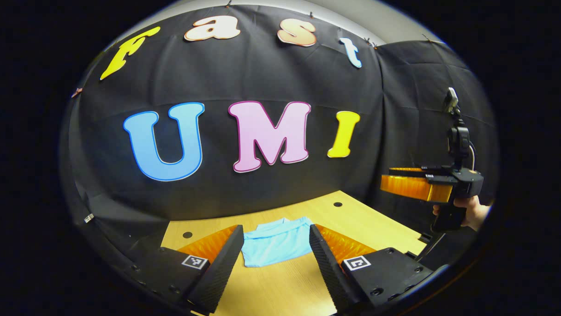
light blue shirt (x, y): <276, 244>
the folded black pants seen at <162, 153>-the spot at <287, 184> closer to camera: No folded black pants in view
